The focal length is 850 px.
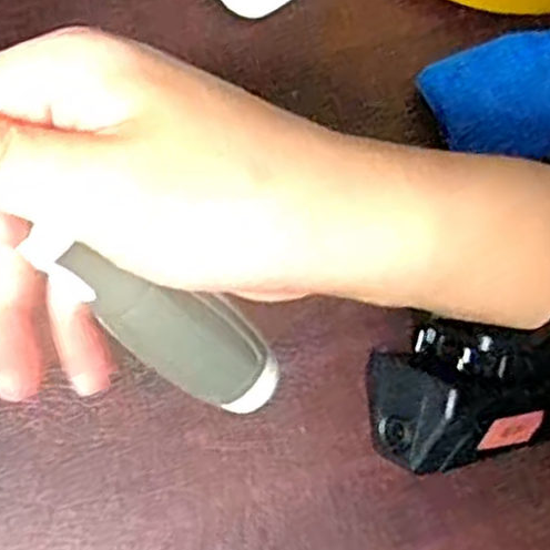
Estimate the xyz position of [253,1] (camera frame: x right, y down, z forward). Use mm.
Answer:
(-10, -132, 397)

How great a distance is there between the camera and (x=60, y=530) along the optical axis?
328 mm

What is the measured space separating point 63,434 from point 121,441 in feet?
0.07

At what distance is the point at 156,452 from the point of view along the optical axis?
0.34 meters

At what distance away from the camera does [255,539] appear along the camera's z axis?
1.096ft

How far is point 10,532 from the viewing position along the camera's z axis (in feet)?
1.07

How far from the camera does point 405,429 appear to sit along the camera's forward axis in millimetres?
259

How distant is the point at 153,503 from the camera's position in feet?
1.09

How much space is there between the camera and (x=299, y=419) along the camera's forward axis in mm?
349

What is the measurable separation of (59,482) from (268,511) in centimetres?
8.0

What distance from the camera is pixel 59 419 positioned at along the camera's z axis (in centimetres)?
33.8

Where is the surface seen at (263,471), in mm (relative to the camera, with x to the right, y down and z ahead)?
(-5, 74, 341)

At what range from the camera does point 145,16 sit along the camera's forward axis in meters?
0.40

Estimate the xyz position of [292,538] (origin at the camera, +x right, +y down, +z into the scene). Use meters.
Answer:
(0.006, 0.097, 0.336)
